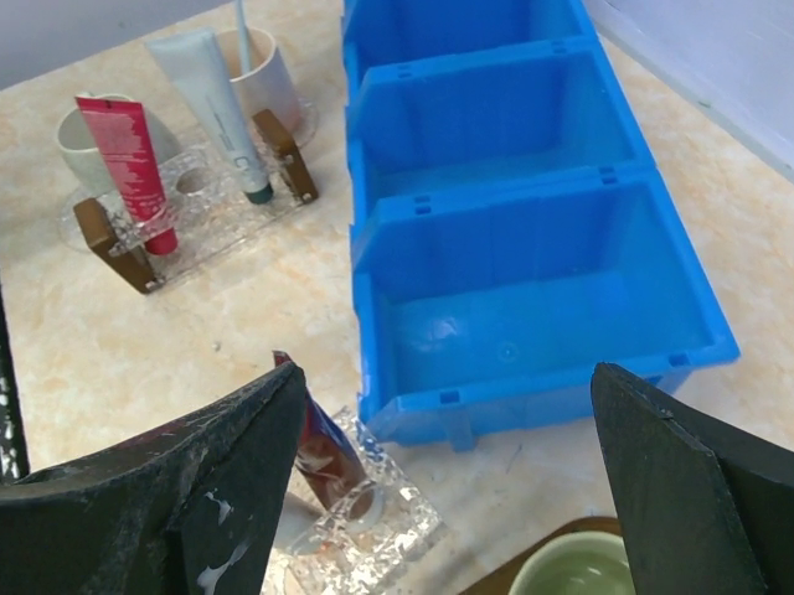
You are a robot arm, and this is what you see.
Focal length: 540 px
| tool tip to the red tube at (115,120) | 39.4 cm |
